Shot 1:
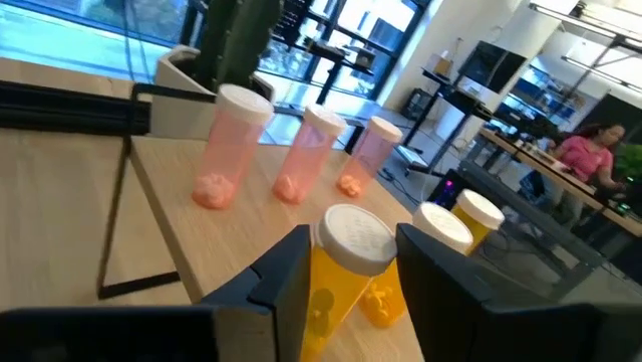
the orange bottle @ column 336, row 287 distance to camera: 10 cm
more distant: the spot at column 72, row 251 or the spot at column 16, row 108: The spot at column 16, row 108
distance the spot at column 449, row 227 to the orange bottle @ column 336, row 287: 6 cm
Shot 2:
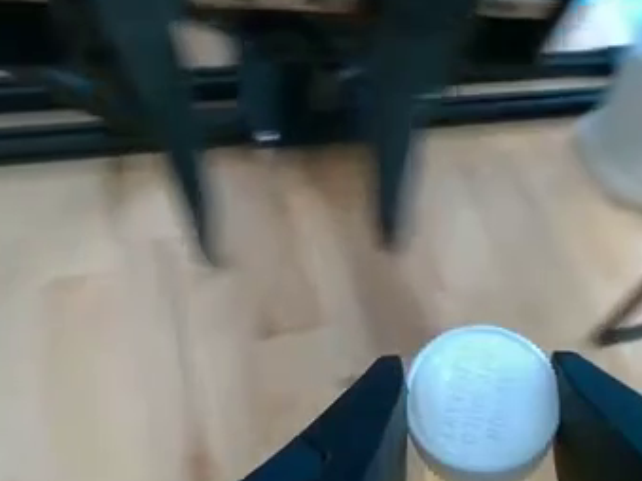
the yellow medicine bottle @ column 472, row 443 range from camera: 9 cm
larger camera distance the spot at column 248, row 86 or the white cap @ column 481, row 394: The spot at column 248, row 86
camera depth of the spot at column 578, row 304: 47 cm
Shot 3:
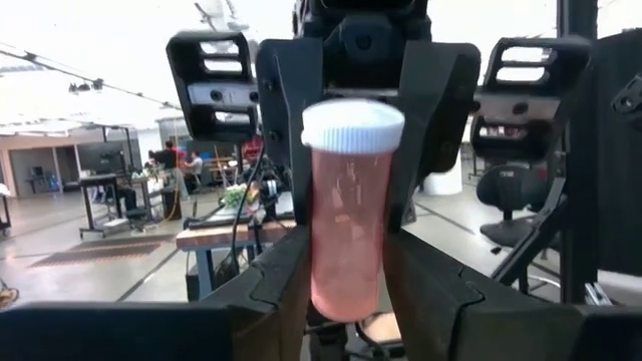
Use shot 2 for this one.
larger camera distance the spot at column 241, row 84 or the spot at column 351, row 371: The spot at column 241, row 84
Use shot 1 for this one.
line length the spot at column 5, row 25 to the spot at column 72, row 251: 294 cm
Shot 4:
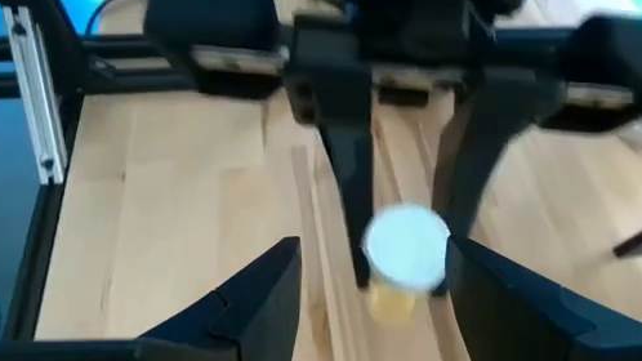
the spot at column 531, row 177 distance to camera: 43 cm
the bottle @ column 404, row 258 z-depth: 13 cm
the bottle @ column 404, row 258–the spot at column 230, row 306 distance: 8 cm
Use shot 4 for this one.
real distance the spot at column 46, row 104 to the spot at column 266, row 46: 32 cm
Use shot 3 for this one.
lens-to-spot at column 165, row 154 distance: 535 cm
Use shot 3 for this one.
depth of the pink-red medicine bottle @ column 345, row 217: 9 cm
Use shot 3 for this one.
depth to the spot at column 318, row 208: 10 cm
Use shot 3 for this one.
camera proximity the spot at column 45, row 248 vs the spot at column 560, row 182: The spot at column 560, row 182
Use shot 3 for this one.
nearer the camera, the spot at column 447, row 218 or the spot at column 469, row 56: The spot at column 469, row 56
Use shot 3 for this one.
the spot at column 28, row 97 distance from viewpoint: 517 cm
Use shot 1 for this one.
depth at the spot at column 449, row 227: 14 cm
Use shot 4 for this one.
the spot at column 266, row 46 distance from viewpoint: 15 cm
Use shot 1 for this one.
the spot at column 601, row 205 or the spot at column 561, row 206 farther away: The spot at column 561, row 206
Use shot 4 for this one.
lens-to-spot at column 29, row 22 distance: 36 cm
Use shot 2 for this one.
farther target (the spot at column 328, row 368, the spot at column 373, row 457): The spot at column 328, row 368
